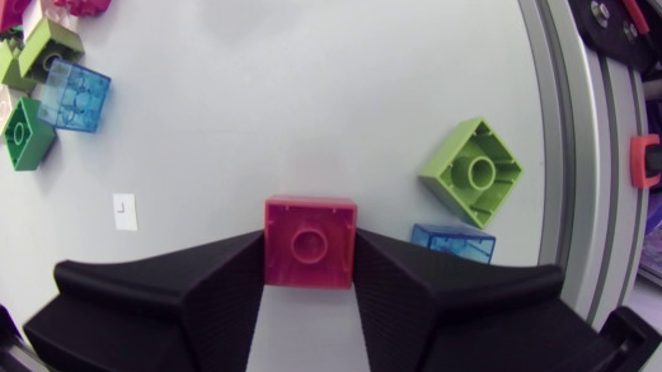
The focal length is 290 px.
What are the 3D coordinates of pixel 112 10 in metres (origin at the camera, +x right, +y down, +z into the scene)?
(-0.124, -0.098, 0.106)

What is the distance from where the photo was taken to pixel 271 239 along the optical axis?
98mm

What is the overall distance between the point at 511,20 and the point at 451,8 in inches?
1.59

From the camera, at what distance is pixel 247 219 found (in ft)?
0.39

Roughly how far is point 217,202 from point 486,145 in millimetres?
116

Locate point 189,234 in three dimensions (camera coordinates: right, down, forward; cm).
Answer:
(-6.3, 2.3, 11.9)

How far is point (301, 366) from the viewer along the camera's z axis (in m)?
0.13

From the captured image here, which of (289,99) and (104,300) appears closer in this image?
(104,300)

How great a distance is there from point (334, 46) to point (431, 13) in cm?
5.3

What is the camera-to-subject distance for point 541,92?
0.391 feet

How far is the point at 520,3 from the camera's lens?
116 mm

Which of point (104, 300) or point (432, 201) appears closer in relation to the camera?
point (104, 300)

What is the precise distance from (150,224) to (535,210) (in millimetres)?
196

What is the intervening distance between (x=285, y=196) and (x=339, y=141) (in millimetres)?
32

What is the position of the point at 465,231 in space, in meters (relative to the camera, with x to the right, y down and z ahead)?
(0.055, 0.019, 0.108)

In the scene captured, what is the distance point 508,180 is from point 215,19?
0.489 ft

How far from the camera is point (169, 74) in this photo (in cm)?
11.2

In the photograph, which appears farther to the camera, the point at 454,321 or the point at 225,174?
the point at 225,174

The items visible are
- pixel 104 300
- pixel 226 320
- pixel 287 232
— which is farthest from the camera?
pixel 287 232

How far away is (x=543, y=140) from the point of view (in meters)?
0.12

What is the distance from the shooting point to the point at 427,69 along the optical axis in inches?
4.64

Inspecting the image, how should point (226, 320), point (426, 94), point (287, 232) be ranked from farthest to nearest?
point (426, 94)
point (287, 232)
point (226, 320)

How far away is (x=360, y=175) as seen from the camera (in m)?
0.12
